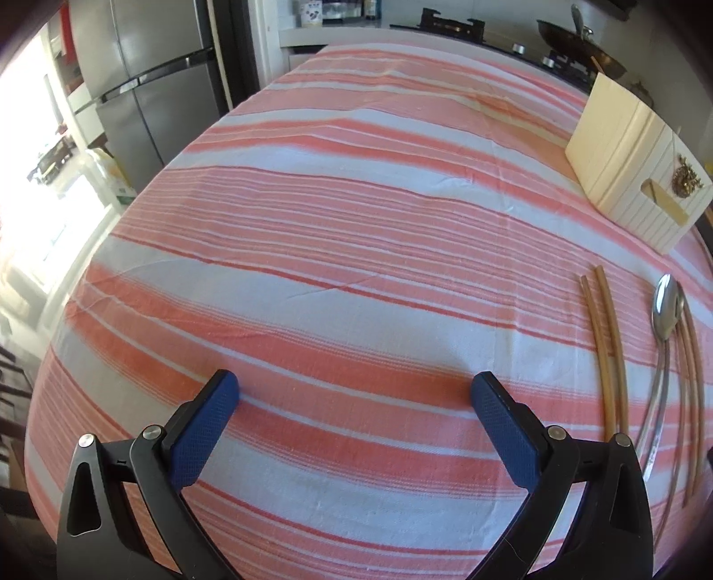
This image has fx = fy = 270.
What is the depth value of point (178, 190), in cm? Around 17.5 cm.
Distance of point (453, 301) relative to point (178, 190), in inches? Best guess: 8.4 in.
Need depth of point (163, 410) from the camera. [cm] The depth is 9.9 cm.
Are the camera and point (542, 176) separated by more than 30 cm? No.
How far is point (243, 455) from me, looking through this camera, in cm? About 9.3 cm from the camera.
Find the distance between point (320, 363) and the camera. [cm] Approximately 11.4 cm.
